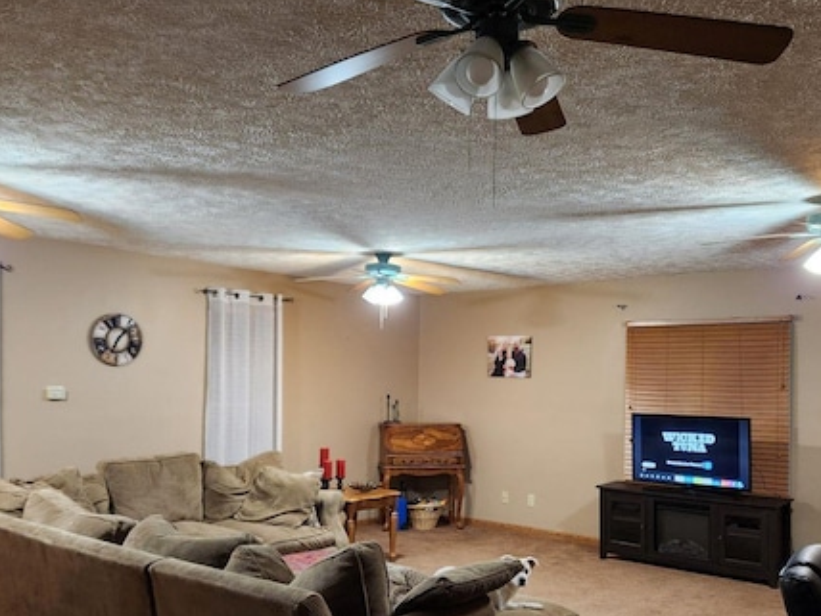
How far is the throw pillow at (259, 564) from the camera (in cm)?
283.4
